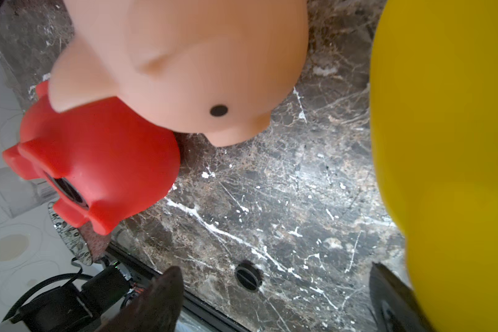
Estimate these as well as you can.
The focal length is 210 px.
Q: Please estimate how far the red piggy bank lies ahead of the gripper tips along its pointing axis. [mm] No need to be exact. Return JSON.
A: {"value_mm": 72}
Q: From the wrist cam's point of view, where is the red piggy bank relative to the gripper's aim, horizontally and vertically (mm)? No need to be exact. Return JSON. Count right and down as positive.
A: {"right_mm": -125, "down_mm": -22}
